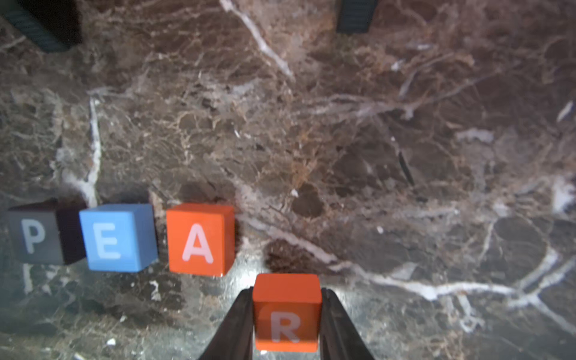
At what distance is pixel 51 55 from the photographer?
4.20 inches

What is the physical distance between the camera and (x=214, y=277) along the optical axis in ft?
0.386

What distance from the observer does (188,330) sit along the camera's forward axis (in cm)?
12.5

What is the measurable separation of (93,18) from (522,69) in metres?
0.200

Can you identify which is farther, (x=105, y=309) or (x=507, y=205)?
(x=105, y=309)

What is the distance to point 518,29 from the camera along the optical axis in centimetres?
8.4

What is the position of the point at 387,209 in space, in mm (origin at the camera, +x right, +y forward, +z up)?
(51, 101, -12)

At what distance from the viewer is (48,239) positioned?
0.351 feet

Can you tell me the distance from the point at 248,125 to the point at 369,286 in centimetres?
10.1

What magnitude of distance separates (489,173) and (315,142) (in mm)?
81

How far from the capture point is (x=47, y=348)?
0.454ft

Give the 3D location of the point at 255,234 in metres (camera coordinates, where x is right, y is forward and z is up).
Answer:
(-0.016, 0.111, -0.026)

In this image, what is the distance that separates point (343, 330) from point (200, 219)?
72 mm

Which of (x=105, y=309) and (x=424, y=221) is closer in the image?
(x=424, y=221)

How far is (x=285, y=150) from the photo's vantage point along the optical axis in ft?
0.333

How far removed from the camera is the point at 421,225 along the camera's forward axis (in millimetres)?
100

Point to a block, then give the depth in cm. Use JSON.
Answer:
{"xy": [199, 239], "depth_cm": 9.8}
